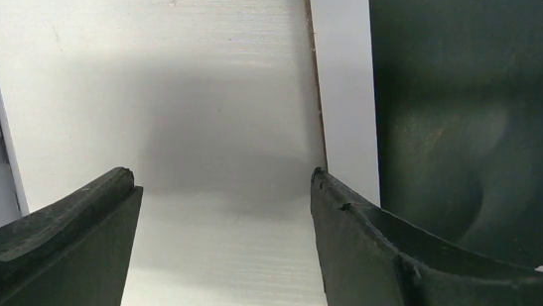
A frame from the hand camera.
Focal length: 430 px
The distance between the camera and point (x=128, y=246) comes out to 13.5 centimetres.
Point (x=519, y=253) has a depth from the camera of 14.8 centimetres.
As far as I can tell, point (x=188, y=119) is 15.0 centimetres from the camera.
Straight-line distance, point (x=39, y=88) to point (x=139, y=120): 4.1 centimetres.
Point (x=139, y=120) has a depth from the camera of 15.3 centimetres.
Measured from the camera, point (x=354, y=155) is 14.5 centimetres away.
